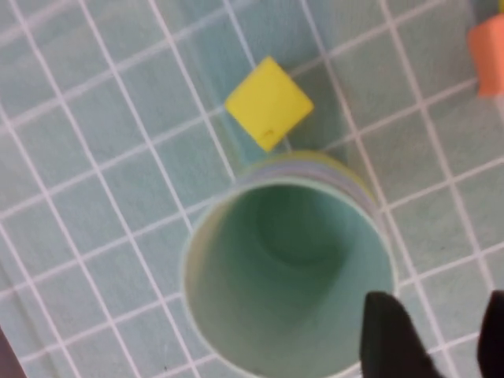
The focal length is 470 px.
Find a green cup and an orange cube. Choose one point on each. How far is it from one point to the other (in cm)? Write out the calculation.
Green cup: at (286, 257), depth ≈ 30.2 cm
Orange cube: at (487, 35), depth ≈ 25.5 cm
Offset across the image ≈ 16.2 cm
Depth offset = 30.2 - 25.5 = 4.7 cm
Total distance = √(offset across the image² + depth offset²) = √(16.2² + 4.7²) = 16.9 cm
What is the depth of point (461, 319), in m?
0.315
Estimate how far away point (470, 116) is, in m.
0.294
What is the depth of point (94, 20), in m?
0.311
